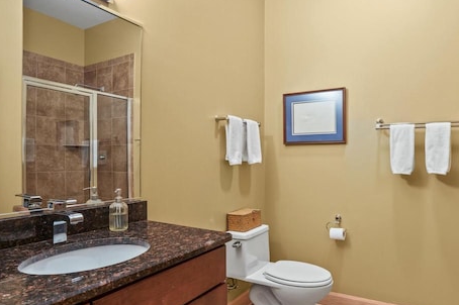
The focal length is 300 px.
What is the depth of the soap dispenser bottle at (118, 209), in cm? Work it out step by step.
Edge pixels: (118, 187), (118, 231)
Physical size ≈ 19.6 cm
Apparent size = 231 - 187 = 44 px
Depth = focal length · physical size / apparent size = 300 · 19.6 / 44 = 133.6 cm
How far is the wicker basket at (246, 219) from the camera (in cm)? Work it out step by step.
Edge pixels: (225, 220), (261, 220)
Physical size ≈ 25.9 cm
Apparent size = 261 - 225 = 36 px
Depth = focal length · physical size / apparent size = 300 · 25.9 / 36 = 215.8 cm
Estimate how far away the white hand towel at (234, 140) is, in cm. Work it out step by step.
Edge pixels: (234, 116), (234, 165)
Physical size ≈ 34.6 cm
Apparent size = 165 - 116 = 49 px
Depth = focal length · physical size / apparent size = 300 · 34.6 / 49 = 211.8 cm
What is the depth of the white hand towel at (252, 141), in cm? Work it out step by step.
Edge pixels: (251, 119), (254, 164)
Physical size ≈ 33.5 cm
Apparent size = √((254 - 251)² + (164 - 119)²) = 45 px
Depth = focal length · physical size / apparent size = 300 · 33.5 / 45 = 223.3 cm
